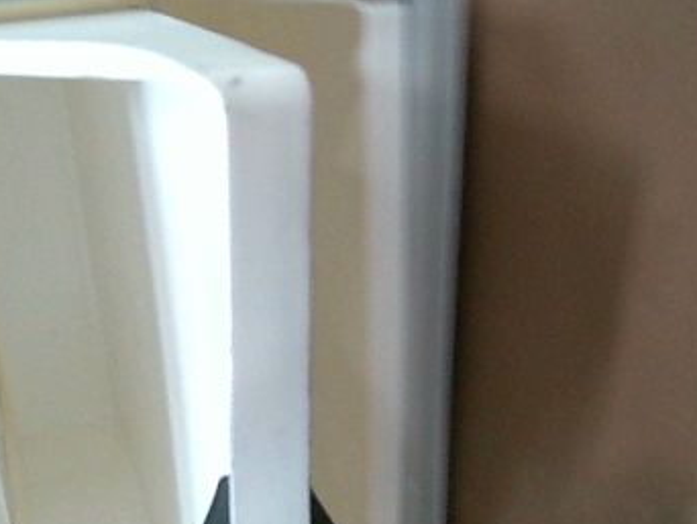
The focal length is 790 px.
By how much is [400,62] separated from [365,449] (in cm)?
12.4

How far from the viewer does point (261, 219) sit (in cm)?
11.1

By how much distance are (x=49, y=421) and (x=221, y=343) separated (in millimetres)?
249

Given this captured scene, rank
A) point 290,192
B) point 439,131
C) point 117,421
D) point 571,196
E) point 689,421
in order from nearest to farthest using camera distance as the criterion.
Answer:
point 290,192 < point 689,421 < point 571,196 < point 439,131 < point 117,421

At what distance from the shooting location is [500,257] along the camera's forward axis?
229 millimetres

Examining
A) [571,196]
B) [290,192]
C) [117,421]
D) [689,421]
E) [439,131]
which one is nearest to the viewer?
[290,192]

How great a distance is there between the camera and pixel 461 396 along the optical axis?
25.9cm

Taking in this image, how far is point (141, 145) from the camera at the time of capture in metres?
0.253

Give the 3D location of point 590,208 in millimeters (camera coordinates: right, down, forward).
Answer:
(59, -13, 194)

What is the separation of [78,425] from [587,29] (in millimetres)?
336

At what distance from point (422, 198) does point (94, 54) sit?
0.402ft

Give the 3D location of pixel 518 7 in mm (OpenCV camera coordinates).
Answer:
(44, -67, 207)

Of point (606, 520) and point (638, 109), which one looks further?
point (606, 520)

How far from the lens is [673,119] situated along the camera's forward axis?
0.555 feet

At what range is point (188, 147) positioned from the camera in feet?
0.676

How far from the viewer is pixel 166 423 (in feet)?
0.951

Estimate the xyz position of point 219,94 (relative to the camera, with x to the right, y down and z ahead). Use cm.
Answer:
(-1.7, -2.2, 10.5)

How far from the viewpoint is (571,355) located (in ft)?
0.683

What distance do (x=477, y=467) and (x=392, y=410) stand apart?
0.035m

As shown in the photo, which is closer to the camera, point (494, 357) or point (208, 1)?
point (208, 1)

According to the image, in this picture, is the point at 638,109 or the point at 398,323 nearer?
the point at 638,109

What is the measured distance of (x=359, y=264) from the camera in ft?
0.792

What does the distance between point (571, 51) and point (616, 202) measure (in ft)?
0.127
